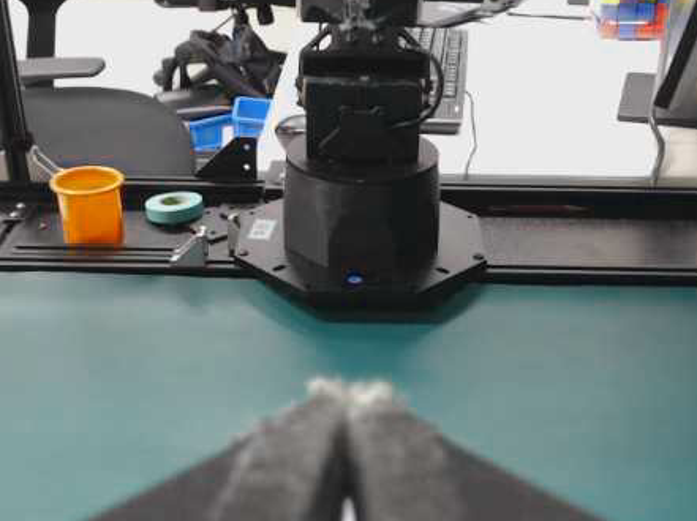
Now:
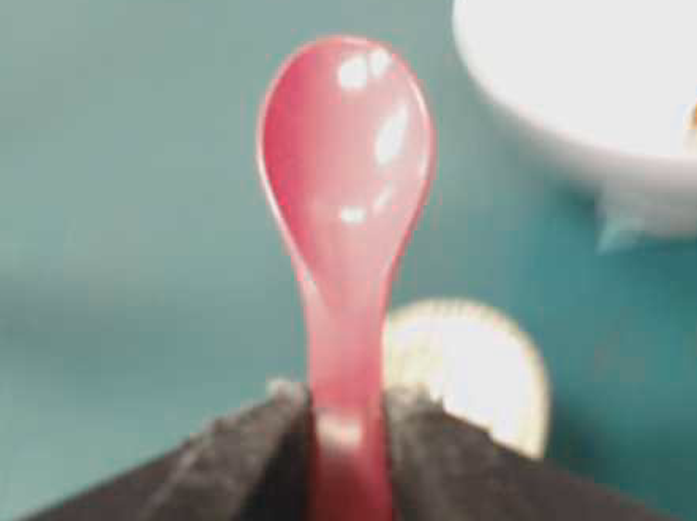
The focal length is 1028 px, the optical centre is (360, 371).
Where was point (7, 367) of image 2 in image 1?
out of view
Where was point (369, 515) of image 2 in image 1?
out of view
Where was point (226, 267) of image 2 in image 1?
out of view
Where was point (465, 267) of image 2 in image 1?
out of view
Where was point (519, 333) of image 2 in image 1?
out of view
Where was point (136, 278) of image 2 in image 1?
out of view
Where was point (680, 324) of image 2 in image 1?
out of view
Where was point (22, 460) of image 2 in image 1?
out of view
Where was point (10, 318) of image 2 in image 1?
out of view
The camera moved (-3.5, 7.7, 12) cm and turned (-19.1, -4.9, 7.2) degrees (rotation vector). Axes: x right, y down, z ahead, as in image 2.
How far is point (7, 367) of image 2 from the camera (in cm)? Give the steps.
Match in image 1: out of view, so can't triangulate
Depth by eye ≈ 35.6 cm
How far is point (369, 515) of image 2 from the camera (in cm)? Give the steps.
Match in image 1: out of view, so can't triangulate
Depth by eye ≈ 13.8 cm
